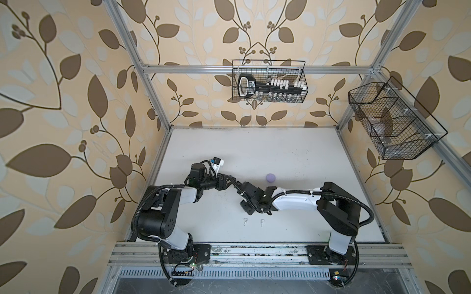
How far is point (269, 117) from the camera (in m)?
1.207
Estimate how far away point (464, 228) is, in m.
0.566
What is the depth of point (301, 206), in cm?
53.6
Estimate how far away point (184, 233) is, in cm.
64.7
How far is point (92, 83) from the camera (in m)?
0.651
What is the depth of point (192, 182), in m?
0.754
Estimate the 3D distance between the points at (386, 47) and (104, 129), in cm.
127.6
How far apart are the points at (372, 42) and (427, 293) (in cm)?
104.6
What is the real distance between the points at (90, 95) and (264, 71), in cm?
73.6
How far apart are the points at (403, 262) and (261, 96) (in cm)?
92.6
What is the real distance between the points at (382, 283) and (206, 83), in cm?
119.0
